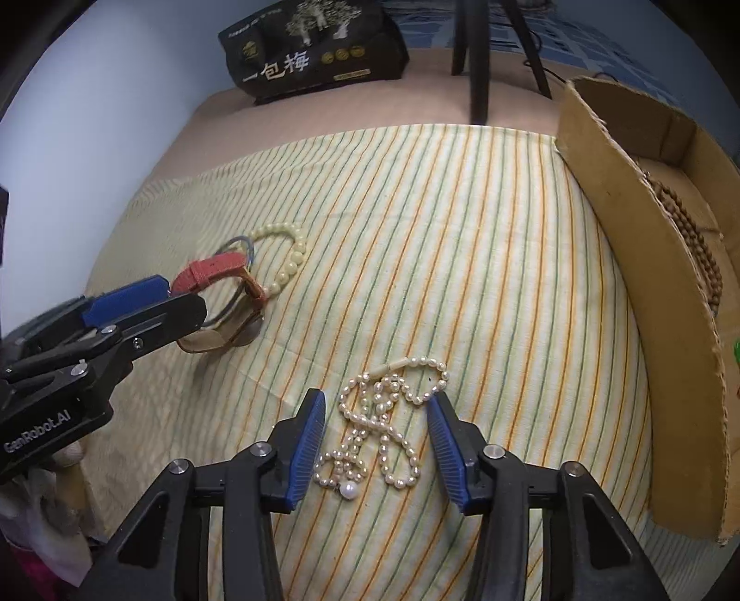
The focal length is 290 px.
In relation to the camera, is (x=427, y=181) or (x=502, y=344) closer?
(x=502, y=344)

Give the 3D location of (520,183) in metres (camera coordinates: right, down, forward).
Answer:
(0.094, -0.088, 0.147)

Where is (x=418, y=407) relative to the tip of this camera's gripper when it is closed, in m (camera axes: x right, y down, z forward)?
(0.020, 0.002, -0.007)

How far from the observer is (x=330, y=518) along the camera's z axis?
11.4 cm

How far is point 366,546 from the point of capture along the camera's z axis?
0.10 metres

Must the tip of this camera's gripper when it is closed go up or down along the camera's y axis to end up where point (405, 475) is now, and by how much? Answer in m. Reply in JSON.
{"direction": "down", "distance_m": 0.032}

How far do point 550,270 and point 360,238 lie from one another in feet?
0.36

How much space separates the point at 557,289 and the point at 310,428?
13.0 centimetres

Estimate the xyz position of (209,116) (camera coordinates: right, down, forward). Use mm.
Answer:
(-304, -383, 361)

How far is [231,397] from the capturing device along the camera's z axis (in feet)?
0.49

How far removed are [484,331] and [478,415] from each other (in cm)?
3.9

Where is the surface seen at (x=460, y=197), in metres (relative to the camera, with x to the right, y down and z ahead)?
(0.054, -0.075, 0.155)

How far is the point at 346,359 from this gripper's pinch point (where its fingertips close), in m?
0.03

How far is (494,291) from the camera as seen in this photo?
0.427 ft

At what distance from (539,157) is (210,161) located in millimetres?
355

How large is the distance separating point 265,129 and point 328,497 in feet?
1.19

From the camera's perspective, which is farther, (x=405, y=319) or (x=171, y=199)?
(x=171, y=199)

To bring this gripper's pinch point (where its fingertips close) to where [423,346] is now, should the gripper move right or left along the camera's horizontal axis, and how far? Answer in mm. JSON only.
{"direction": "right", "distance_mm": 23}

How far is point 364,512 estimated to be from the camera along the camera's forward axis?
0.11 meters

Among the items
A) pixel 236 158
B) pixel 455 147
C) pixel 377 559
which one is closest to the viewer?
pixel 377 559

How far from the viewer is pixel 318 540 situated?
0.11m

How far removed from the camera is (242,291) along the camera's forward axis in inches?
6.30

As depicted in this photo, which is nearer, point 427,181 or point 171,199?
point 427,181

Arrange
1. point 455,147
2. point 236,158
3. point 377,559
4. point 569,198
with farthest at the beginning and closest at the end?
point 236,158 → point 455,147 → point 569,198 → point 377,559

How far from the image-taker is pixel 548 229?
0.435 ft

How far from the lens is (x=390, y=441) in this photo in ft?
0.40

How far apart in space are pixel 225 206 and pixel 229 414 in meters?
0.18
